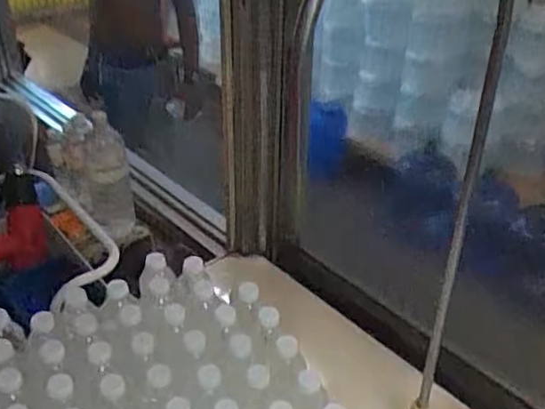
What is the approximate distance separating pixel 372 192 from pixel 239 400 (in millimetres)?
426

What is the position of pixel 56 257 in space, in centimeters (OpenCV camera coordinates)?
(-46.4, 11.4, 134.5)

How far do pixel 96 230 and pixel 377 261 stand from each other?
1.850ft

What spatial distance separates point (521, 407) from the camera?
92.3 centimetres

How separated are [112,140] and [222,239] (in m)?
0.33

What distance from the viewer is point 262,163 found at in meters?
1.09

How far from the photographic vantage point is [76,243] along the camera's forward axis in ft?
4.63

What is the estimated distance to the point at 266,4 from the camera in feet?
2.29

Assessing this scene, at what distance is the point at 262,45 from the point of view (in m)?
0.81

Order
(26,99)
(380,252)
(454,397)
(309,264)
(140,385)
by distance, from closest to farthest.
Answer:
1. (140,385)
2. (454,397)
3. (380,252)
4. (309,264)
5. (26,99)

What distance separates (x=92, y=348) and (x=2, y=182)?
0.79m

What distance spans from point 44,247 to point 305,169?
65.4cm

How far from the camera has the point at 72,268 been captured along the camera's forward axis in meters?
1.32

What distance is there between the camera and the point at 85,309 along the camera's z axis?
0.87 meters

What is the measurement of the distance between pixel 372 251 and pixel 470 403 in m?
0.30

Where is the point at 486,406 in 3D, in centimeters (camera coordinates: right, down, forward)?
(32.4, 30.5, 93.1)

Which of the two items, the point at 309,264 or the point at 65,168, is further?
the point at 65,168

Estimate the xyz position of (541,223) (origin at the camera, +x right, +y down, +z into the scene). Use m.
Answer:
(0.955, 0.068, 2.175)

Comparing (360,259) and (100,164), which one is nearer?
(360,259)

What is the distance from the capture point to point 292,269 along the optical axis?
1.26 metres

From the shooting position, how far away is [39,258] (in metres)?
1.35

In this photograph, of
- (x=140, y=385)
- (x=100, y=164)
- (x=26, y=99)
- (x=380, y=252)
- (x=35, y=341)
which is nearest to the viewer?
(x=140, y=385)
